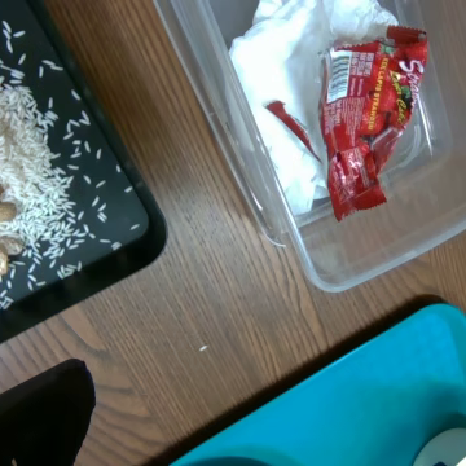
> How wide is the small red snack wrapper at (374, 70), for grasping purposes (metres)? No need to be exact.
The small red snack wrapper at (374, 70): about 0.06 metres.
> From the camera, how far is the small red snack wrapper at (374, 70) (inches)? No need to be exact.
Estimated at 11 inches.
